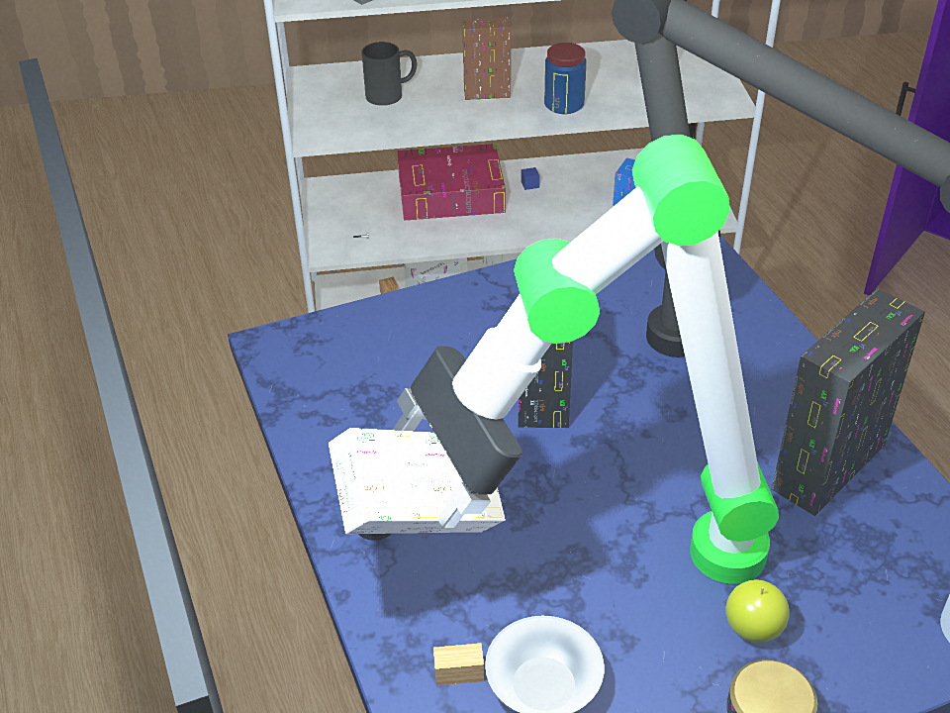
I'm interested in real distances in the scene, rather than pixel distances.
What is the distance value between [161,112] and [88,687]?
1.815 metres

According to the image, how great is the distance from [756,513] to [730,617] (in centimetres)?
11.1

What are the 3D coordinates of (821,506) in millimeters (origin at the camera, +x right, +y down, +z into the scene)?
(402, 174, 1415)

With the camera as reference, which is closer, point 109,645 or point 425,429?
point 425,429

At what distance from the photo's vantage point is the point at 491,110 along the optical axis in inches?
90.06

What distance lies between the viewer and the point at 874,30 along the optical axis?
3584 mm

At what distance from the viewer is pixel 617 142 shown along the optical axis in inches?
125.52

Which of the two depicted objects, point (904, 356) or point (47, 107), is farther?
point (904, 356)

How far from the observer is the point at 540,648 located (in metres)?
1.276

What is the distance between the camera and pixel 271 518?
7.424ft

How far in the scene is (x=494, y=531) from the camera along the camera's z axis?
1405 millimetres

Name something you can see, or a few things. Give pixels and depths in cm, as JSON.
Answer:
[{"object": "block", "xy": [458, 663], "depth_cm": 123.9}]

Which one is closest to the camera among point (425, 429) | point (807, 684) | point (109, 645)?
point (807, 684)

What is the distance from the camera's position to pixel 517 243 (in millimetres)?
2419

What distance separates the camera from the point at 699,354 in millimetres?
1126

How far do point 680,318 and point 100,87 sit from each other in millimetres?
2677

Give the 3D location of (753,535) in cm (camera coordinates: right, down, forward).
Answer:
(29.6, 19.0, 129.7)

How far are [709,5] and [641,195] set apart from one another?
8.670 feet
